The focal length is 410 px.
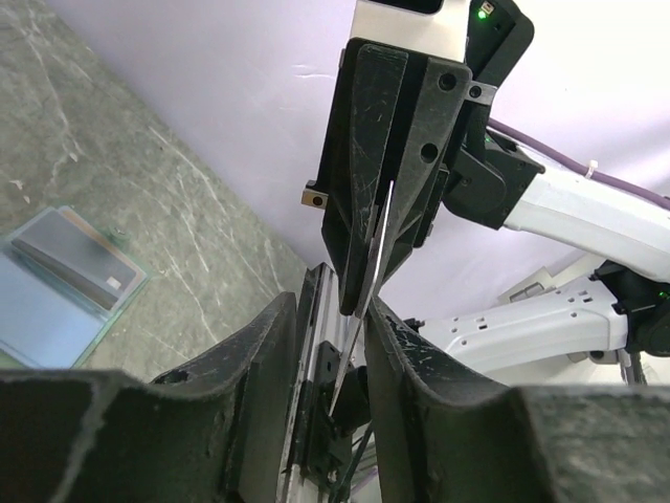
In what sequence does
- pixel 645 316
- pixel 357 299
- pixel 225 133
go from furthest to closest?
pixel 225 133, pixel 645 316, pixel 357 299

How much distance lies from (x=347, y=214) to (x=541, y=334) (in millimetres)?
293

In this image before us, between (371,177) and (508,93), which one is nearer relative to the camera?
(371,177)

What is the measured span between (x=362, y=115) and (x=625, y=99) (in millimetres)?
599

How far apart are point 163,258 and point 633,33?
662 mm

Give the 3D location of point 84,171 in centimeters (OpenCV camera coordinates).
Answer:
(-25.2, -8.4, 41.0)

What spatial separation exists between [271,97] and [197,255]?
0.271 meters

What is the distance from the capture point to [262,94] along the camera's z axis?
60.0 cm

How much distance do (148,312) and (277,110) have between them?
0.366 meters

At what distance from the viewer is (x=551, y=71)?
1.864ft

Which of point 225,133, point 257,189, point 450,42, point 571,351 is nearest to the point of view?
point 450,42

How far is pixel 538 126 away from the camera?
0.608m

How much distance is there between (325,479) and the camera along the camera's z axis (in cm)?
42.1

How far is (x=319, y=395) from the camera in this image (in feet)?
1.614

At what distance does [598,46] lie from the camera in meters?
0.551

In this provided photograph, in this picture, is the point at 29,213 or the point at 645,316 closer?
the point at 29,213

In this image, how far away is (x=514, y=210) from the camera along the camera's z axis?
1.024 ft

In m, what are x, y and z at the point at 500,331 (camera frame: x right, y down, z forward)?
(0.168, 0.078, 0.411)

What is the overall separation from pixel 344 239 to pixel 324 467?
316mm

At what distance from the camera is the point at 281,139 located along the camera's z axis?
63.0 cm

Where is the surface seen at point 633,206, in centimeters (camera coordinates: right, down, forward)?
(24.2, -3.8, 32.6)

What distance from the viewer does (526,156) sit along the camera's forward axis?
30.6 cm

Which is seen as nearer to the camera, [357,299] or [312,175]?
[357,299]
